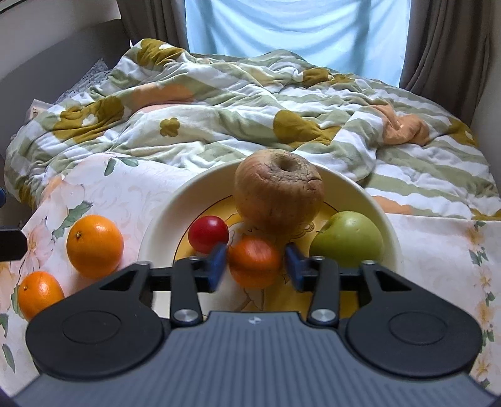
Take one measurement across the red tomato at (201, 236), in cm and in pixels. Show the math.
Actual span ~ 3.3 cm
Opposite edges: (189, 243), (225, 224)
Apparent span = sqrt((225 - 189)**2 + (243 - 224)**2) = 41 px
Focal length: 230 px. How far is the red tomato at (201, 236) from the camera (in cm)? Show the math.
Depth = focal length * actual span / apparent span = 230 * 3.3 / 41 = 18.5 cm
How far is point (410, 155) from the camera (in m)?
0.562
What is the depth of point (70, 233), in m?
0.157
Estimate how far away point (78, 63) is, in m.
0.873
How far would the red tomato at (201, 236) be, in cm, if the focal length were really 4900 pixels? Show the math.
Depth = focal length * actual span / apparent span = 4900 * 3.3 / 41 = 394.4 cm
